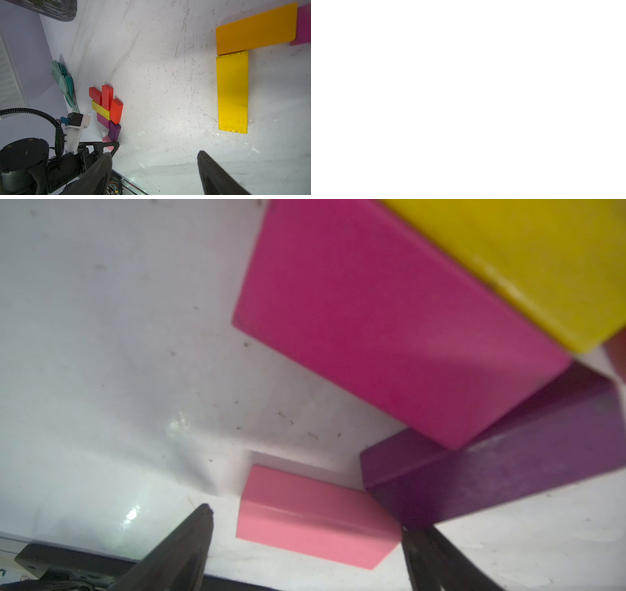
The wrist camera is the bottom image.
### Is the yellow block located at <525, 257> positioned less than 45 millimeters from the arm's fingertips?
no

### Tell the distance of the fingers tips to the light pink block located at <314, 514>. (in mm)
20 millimeters

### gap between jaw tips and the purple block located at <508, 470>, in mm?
72 millimeters

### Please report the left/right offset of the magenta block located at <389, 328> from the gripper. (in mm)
15 millimeters to the right

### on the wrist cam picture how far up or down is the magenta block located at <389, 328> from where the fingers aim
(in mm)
80 millimeters up

